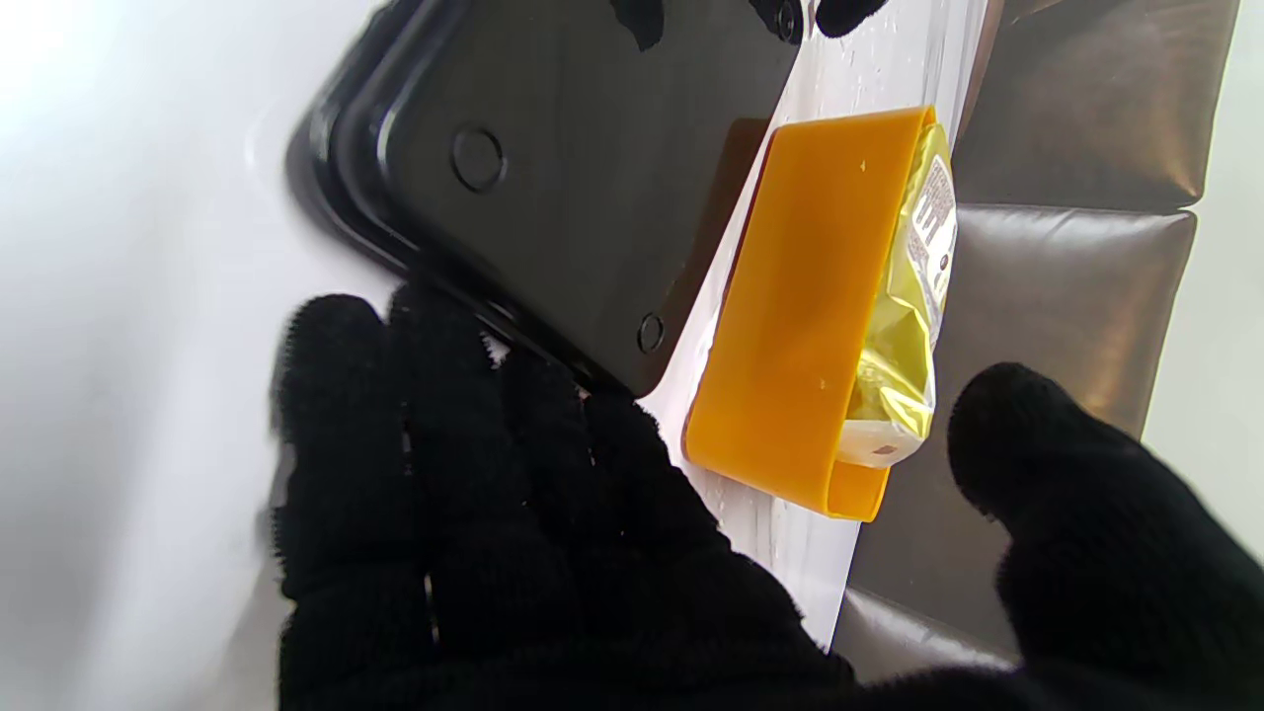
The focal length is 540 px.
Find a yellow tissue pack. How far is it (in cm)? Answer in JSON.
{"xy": [814, 403], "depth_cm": 19.0}
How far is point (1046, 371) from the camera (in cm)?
45.9
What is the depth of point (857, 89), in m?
0.32
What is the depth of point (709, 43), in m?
0.16
